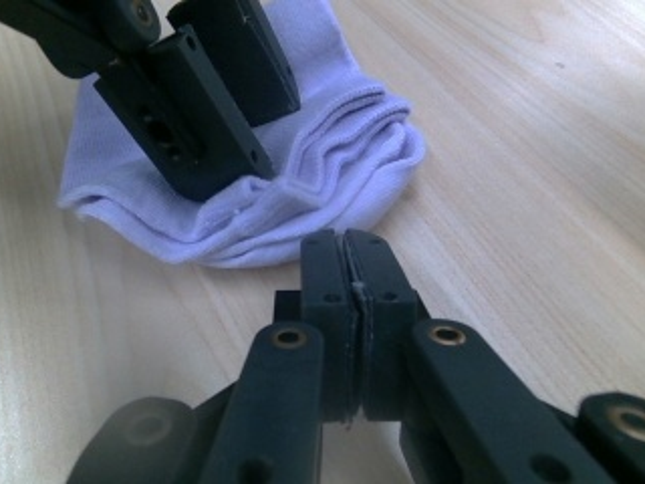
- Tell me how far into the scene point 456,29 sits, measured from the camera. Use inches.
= 7.0
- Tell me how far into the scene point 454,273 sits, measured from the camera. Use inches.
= 4.7
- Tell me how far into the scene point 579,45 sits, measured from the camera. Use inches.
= 6.7
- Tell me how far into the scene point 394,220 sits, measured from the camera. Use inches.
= 5.0
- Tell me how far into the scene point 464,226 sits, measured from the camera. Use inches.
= 5.0
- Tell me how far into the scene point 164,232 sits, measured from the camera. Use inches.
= 4.3
